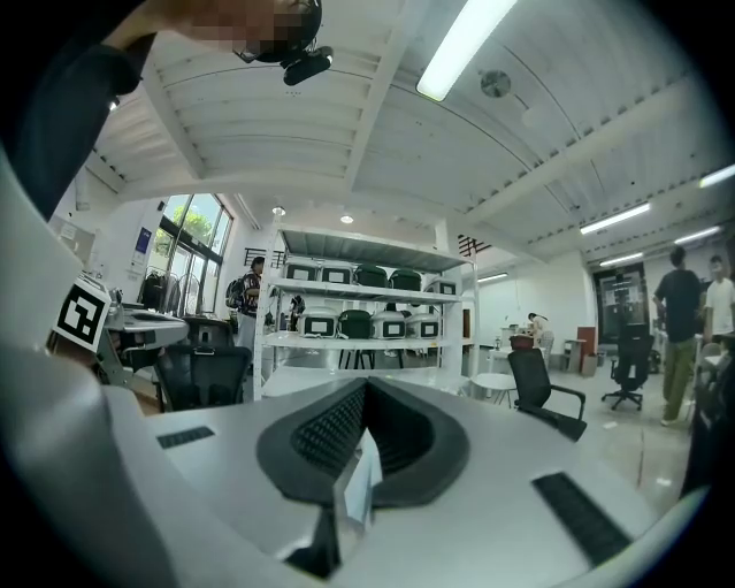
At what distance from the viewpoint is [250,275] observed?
2053mm

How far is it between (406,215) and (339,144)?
4.042 feet

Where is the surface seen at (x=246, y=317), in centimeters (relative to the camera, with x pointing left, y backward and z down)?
(162.6, -205.4, 31.6)

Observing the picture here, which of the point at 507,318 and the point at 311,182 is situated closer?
the point at 311,182

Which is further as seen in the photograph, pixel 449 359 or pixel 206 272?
pixel 206 272

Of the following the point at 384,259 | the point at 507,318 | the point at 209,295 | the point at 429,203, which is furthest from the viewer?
the point at 209,295

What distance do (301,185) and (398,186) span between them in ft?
3.953

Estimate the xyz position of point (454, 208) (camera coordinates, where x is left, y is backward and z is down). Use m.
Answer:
(-1.343, -2.341, -1.301)

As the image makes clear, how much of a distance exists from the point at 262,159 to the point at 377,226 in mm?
3934

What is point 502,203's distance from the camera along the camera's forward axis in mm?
1792

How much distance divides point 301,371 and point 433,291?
1.545 meters

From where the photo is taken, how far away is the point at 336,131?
4.139 ft

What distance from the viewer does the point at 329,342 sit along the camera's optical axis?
1.180m

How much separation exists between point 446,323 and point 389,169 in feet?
6.535

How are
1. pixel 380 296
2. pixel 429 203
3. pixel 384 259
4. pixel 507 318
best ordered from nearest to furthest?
1. pixel 380 296
2. pixel 384 259
3. pixel 429 203
4. pixel 507 318

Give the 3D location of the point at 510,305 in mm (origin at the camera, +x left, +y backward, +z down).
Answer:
(-4103, -4190, 345)

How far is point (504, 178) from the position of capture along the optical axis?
156.2 centimetres

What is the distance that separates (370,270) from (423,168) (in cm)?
138.7

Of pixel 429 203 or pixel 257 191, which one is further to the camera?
pixel 429 203

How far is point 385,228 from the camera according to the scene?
5063 millimetres

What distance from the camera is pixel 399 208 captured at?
210.7 cm

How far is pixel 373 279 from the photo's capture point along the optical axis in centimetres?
149.9

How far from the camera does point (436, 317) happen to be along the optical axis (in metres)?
1.685
